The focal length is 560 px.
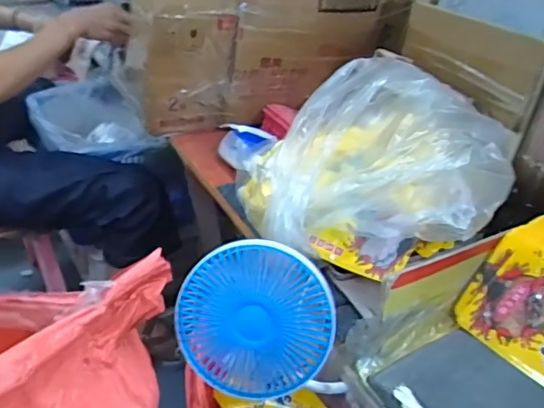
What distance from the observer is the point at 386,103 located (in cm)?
73.2

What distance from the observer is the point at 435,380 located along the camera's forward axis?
1.822 ft

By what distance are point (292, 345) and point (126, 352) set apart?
18.0 cm

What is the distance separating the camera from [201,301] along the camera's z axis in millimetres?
590

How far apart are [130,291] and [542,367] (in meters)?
0.424

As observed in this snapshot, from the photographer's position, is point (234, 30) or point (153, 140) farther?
point (153, 140)

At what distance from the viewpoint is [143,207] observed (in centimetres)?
114.1

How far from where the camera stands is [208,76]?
0.957 metres

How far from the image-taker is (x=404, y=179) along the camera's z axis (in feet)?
2.092

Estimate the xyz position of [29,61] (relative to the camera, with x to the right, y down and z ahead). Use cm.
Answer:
(-43.1, -25.4, 98.1)

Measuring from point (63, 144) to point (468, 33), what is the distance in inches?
33.60

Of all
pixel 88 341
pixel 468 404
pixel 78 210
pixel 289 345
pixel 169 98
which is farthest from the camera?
pixel 78 210

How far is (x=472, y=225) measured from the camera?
613 mm

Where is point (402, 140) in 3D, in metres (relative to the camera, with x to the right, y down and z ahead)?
(0.152, -0.074, 0.660)

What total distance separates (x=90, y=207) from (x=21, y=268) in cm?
60.3

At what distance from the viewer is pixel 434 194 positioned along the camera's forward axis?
25.47 inches

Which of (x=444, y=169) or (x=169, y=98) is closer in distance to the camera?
(x=444, y=169)

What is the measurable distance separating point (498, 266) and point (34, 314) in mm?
493

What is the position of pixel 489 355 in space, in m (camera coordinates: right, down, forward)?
(0.231, 0.161, 0.602)

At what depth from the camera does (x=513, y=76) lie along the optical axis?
0.744 meters

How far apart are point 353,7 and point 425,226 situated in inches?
18.46

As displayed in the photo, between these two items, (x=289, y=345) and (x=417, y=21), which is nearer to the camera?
(x=289, y=345)

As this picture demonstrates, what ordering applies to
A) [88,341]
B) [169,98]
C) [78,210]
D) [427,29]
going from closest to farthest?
[88,341]
[427,29]
[169,98]
[78,210]
